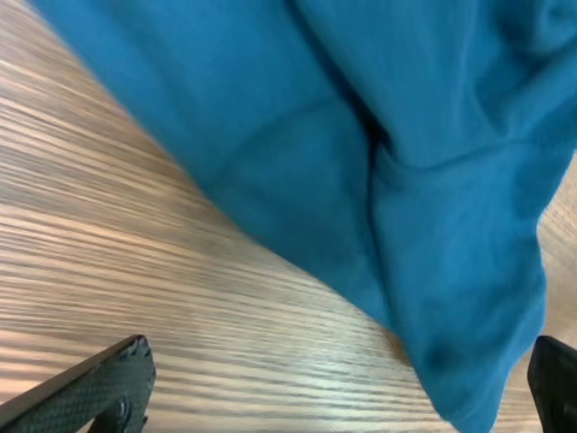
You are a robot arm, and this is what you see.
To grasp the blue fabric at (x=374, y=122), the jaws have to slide right.
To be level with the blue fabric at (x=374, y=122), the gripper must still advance 84 millimeters.
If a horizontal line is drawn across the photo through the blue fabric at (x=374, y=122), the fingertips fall below it.
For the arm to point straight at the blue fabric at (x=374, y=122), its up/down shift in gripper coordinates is 38 millimeters up.
